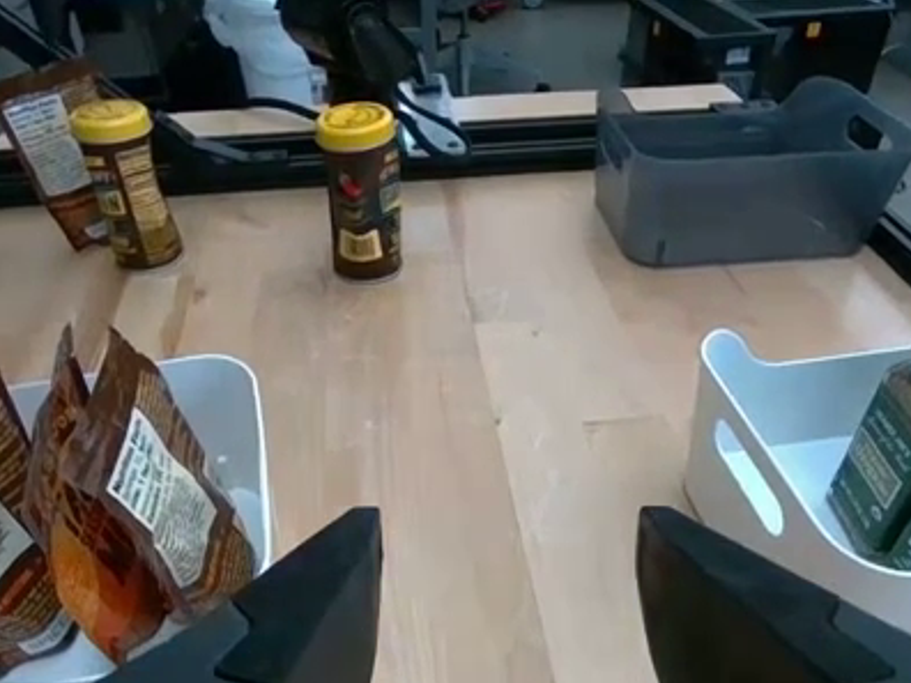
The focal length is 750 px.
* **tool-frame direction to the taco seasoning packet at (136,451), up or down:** down
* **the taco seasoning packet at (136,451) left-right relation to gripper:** left
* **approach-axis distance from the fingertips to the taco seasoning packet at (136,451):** 134 mm
